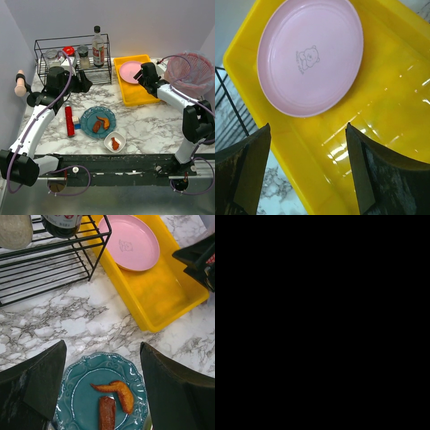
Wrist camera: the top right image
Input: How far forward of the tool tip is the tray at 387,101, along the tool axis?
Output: roughly 8.0 centimeters
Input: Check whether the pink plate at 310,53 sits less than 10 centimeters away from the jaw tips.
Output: no
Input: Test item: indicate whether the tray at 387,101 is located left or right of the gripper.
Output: right
